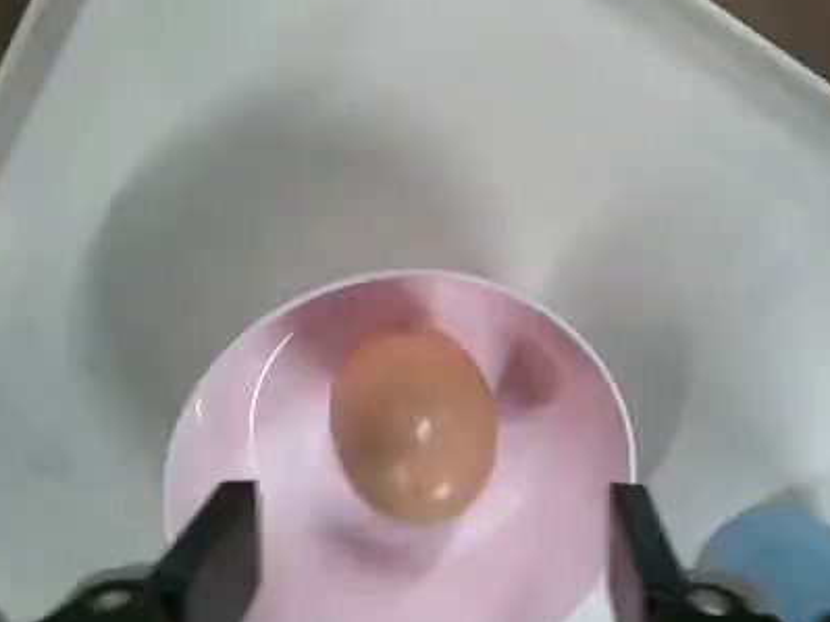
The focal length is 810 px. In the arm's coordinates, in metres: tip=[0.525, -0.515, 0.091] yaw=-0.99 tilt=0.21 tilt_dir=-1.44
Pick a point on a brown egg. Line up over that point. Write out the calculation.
Brown egg: at (415, 421)
Where the gripper would land: (415, 433)
Error right in the picture ≈ 0.000 m
Error up in the picture ≈ 0.002 m
Picture right, in the arm's axes = (cos(yaw), sin(yaw)) = (cos(-0.99), sin(-0.99)) = (0.549, -0.836)
Picture up, in the arm's axes = (-sin(yaw), cos(yaw)) = (0.836, 0.549)
Move = error right × picture right + error up × picture up = 0.000 × (0.549, -0.836) + 0.002 × (0.836, 0.549) = (0.002, 0.001) m
New position = tip + move = (0.525, -0.515) + (0.002, 0.001) = (0.527, -0.514) m
Length of the move = √(0.002² + 0.001²) = 0.002 m
Lined up to begin with (within 0.02 m)? 0.002 < 0.02, so yes
